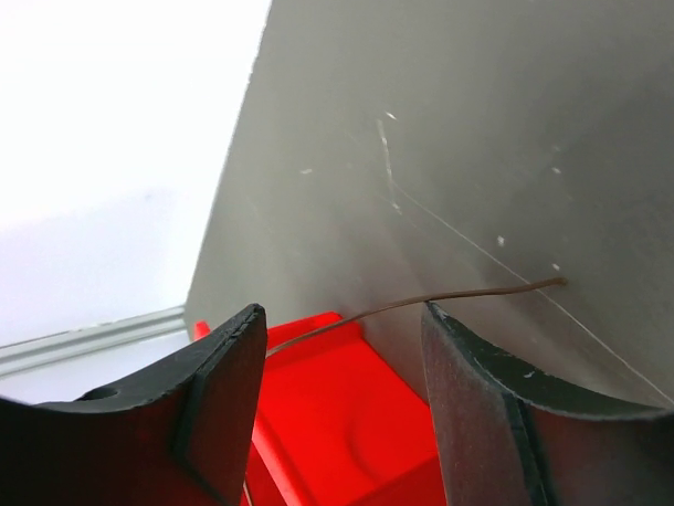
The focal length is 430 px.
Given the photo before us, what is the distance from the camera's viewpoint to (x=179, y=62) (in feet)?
0.988

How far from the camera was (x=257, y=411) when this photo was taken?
0.167 m

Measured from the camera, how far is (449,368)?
0.106 metres

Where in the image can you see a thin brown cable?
[466,293]

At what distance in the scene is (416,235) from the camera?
0.597 ft

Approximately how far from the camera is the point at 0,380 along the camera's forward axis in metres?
0.549

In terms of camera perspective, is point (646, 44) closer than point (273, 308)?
Yes

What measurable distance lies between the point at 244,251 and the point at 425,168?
21.9cm

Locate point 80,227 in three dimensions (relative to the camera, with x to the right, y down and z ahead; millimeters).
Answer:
(-245, -25, 410)

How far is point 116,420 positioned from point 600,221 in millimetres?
123

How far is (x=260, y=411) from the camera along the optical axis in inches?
6.60

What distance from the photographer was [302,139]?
0.247 meters

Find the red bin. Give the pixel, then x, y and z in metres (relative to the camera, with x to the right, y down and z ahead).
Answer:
[345, 434], at (0.003, 0.072, 0.169)

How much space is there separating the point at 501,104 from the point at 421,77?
3.8cm

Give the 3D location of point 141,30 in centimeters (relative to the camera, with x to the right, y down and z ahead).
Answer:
(-12.3, -14.1, 27.2)

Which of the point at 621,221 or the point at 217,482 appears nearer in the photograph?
the point at 217,482

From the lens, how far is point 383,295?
207mm

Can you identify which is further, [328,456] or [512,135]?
[328,456]

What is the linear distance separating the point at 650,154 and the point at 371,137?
4.43 inches
